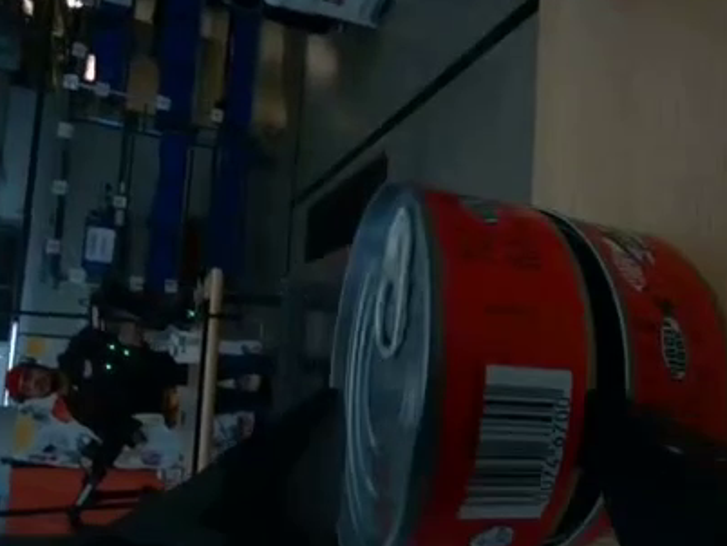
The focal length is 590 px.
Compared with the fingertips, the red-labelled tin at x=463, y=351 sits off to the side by 0.4 centimeters to the left.
